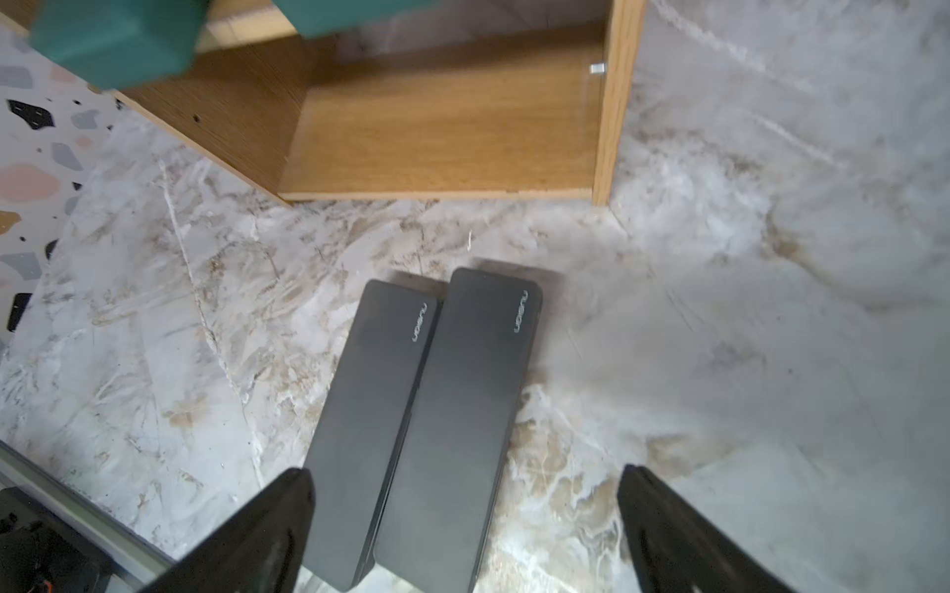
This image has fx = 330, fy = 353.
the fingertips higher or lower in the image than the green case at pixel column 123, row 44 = lower
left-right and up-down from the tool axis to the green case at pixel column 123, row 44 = left: 13.3 centimeters, then up: 11.1 centimeters
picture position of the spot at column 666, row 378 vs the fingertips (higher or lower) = higher
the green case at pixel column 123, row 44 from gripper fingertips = 19.6 centimeters
